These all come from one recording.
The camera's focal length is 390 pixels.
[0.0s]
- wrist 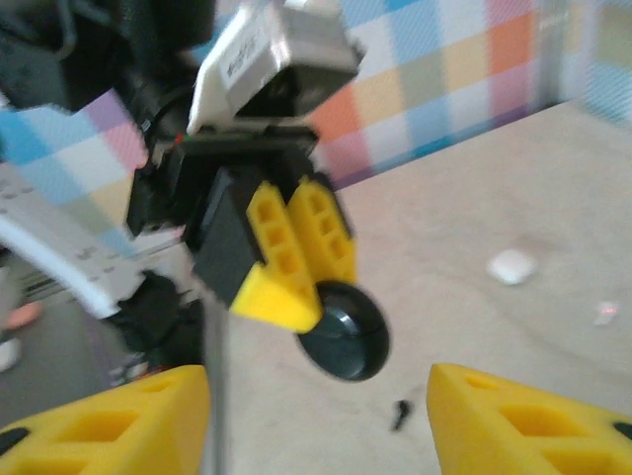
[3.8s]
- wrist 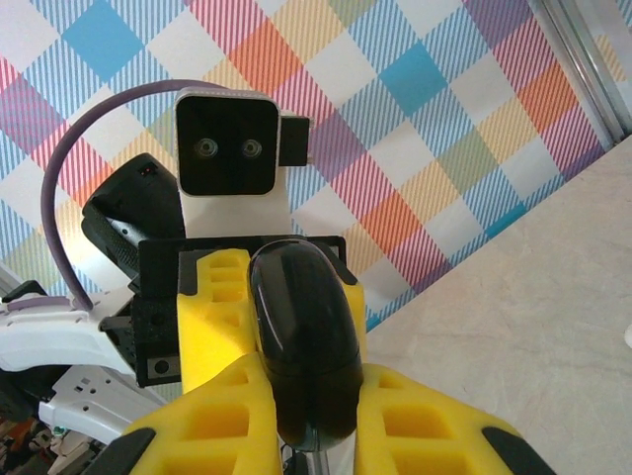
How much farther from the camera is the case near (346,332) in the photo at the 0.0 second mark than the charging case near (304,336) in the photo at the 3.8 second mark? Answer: 8.8 centimetres
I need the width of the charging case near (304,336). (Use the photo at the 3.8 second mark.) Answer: About 1.9 centimetres
